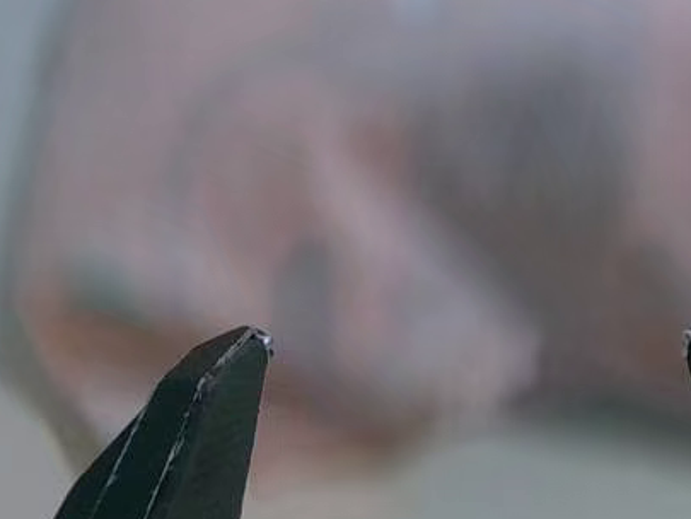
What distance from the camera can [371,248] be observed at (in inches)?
7.16

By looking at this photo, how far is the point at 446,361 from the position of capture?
0.644 ft

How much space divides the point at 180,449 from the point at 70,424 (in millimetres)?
154

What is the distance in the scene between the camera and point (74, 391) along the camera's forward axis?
221mm

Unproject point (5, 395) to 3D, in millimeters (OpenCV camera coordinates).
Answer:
(-104, 42, 226)

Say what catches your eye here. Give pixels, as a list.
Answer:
- blurred pink cloth (456, 214)

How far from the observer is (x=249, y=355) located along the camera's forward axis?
104 millimetres

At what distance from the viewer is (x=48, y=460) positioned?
0.689ft

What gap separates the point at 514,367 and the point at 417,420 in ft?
0.108

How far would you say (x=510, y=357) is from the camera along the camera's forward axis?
0.196 m

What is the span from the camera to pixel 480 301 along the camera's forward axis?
0.190 metres

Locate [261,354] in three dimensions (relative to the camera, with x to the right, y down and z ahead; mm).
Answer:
(-13, 15, 110)

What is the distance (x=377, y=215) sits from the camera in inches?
7.05

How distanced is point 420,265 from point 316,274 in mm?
28
